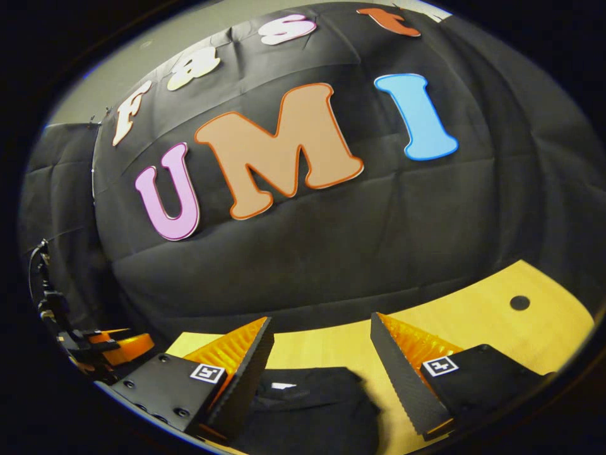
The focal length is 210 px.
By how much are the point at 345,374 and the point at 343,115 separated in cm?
58.9

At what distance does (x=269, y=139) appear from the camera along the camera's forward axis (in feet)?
1.460

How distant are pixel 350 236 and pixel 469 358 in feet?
1.395

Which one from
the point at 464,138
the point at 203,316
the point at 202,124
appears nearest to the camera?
the point at 464,138

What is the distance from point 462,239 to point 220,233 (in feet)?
2.096

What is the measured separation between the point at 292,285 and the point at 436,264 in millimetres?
388

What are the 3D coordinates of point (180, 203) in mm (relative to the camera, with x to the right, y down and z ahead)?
(-352, -88, 520)

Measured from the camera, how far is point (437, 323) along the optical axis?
31.2 centimetres

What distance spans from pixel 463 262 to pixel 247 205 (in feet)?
1.960

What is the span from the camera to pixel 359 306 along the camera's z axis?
513 millimetres

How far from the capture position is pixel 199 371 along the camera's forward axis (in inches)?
2.26

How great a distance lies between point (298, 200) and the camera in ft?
1.540

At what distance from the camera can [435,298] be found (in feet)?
1.564

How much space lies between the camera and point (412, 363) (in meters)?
0.066

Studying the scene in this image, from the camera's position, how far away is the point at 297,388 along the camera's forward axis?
253 mm

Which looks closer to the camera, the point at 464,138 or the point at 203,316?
the point at 464,138

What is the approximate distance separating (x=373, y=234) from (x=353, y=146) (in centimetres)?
23.1

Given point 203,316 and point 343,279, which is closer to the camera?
point 343,279

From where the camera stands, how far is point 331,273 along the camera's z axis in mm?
501

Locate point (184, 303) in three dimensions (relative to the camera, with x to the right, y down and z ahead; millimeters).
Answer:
(-424, 284, 597)

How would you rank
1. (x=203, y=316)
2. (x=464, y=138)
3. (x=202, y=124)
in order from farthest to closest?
(x=203, y=316), (x=202, y=124), (x=464, y=138)

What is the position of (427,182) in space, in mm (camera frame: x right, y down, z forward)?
(287, -126, 416)

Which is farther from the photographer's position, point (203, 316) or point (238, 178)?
point (203, 316)
